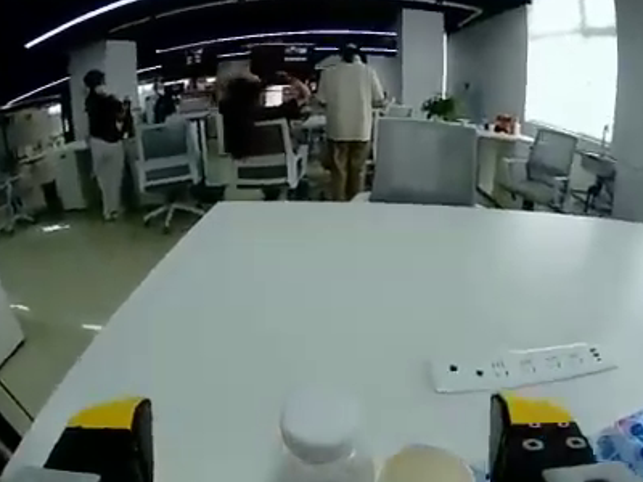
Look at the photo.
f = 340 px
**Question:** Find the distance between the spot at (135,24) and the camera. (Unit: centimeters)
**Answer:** 418.4

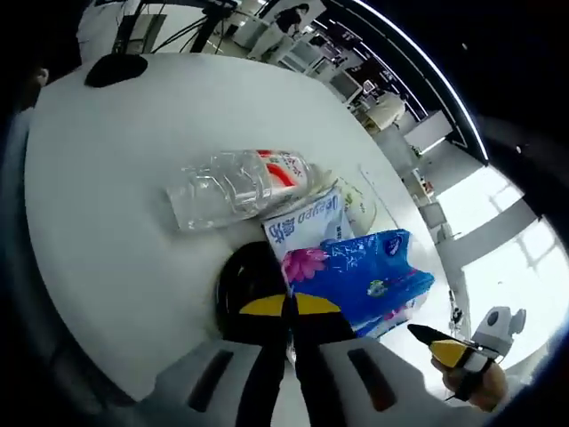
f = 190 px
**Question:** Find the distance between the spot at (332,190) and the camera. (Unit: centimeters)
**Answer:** 19.8

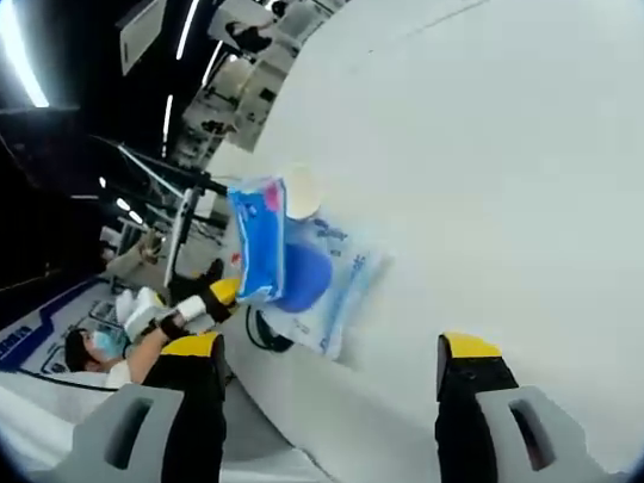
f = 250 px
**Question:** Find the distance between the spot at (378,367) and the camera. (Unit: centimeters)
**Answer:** 17.9

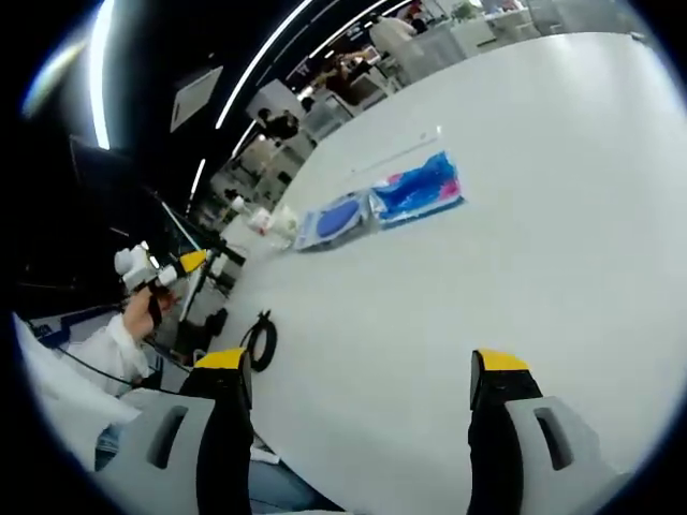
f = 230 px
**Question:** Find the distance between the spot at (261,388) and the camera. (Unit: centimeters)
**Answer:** 30.7

